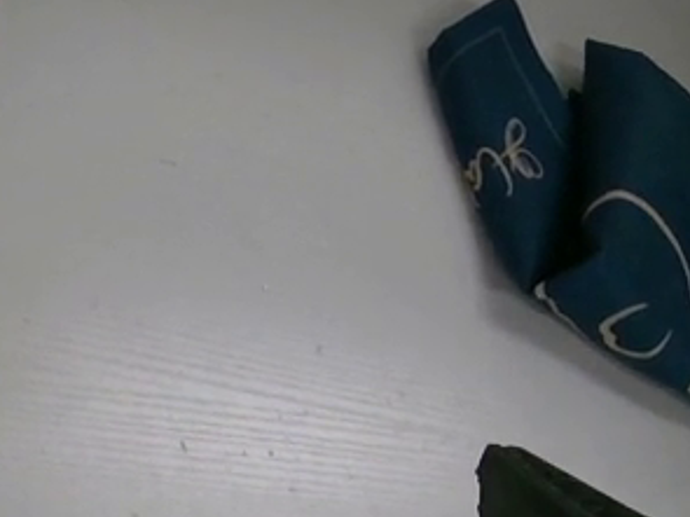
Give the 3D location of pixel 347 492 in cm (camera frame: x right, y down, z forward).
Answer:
(0.1, 11.4, 44.0)

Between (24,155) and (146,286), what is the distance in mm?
87

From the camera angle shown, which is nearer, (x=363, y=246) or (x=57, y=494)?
(x=57, y=494)

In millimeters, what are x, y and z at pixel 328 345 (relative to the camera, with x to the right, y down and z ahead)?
(-9, 44, 468)

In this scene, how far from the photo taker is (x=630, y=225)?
53.9 centimetres

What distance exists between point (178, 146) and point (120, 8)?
0.09 metres

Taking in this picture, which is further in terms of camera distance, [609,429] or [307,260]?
[609,429]

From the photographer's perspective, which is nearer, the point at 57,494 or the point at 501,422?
the point at 57,494

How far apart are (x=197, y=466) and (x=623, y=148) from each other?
1.027 feet

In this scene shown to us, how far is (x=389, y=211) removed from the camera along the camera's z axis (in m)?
0.52

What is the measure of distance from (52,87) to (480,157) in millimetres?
244

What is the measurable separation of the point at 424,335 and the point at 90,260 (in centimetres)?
18.1

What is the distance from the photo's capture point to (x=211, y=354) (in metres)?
0.44

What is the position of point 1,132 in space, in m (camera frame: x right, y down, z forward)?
(-0.167, -0.062, 0.436)

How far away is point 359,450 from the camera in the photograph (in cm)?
45.2

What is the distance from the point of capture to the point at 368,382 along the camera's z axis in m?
0.47

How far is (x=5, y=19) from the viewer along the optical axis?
1.514 feet

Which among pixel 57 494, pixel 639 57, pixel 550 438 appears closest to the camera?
pixel 57 494

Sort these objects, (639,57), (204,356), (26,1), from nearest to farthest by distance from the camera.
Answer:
(204,356)
(26,1)
(639,57)

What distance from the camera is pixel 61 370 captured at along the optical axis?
403 mm

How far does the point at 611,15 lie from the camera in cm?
66.4

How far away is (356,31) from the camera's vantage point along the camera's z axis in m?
0.56

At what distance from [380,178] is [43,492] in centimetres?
25.4
